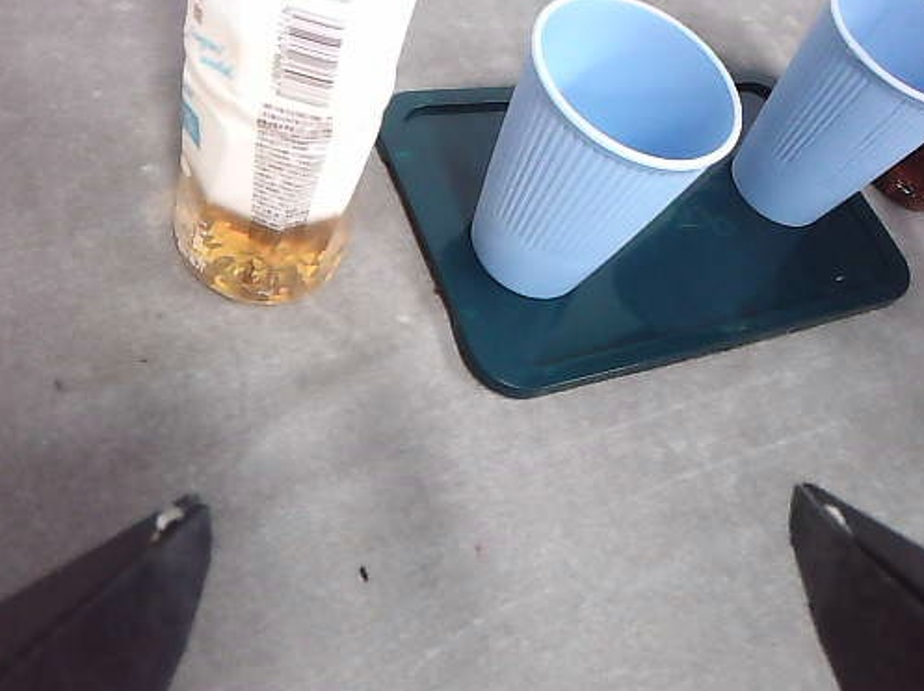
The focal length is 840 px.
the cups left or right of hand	right
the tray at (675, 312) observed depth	397 mm
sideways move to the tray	right by 80 mm
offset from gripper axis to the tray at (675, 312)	right by 80 mm and down by 69 mm
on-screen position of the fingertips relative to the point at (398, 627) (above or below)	above
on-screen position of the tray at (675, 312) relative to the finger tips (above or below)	above
